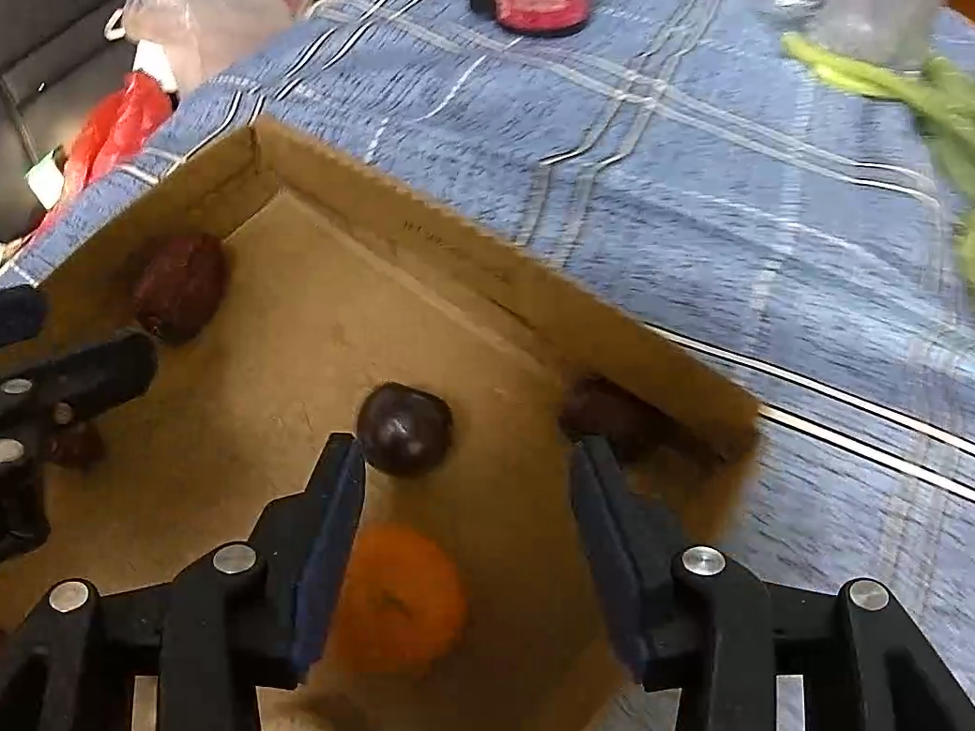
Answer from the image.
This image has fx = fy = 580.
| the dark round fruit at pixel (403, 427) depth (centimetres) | 15 |
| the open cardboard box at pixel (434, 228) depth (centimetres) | 17 |
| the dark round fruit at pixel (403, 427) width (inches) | 1 |
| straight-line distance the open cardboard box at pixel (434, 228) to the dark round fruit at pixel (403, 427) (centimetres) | 6 |
